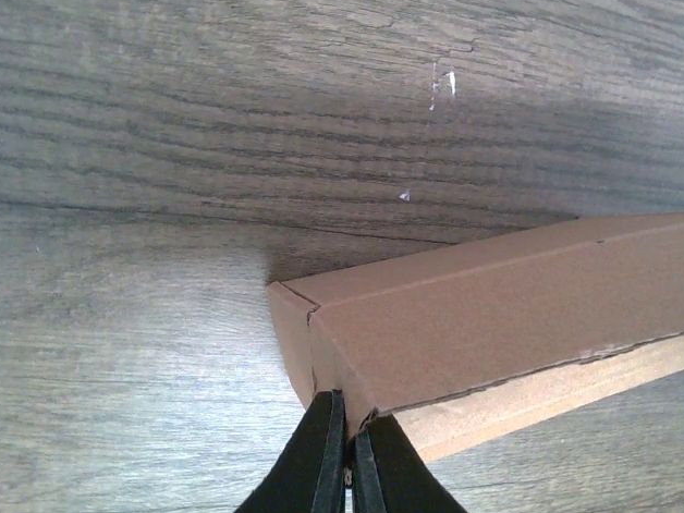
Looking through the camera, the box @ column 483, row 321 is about 104 mm away.
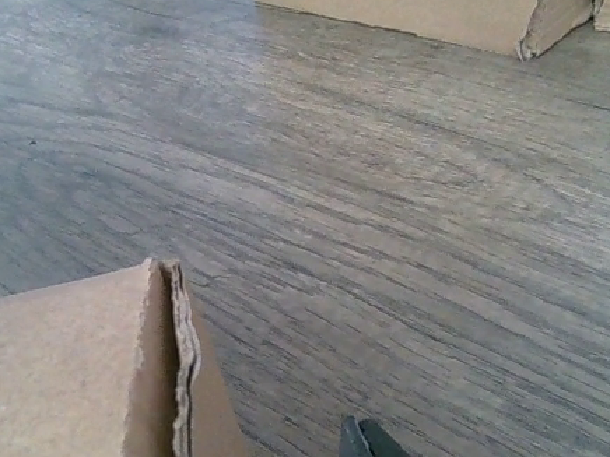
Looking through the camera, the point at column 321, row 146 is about 247 mm away.
